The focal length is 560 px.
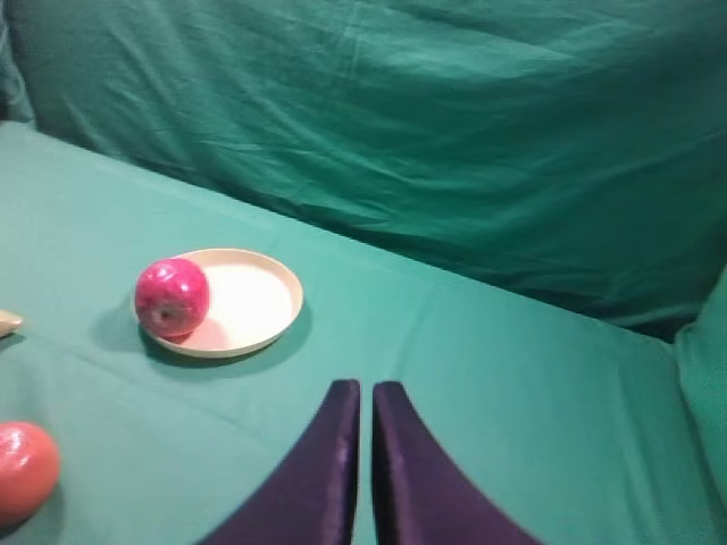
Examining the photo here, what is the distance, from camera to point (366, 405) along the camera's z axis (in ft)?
1.492

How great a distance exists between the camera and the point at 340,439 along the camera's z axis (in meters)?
0.092

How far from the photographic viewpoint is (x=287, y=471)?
3.26 inches

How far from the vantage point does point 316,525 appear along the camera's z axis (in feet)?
0.227

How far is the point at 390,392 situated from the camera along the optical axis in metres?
0.112

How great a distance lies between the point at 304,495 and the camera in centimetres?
7.7
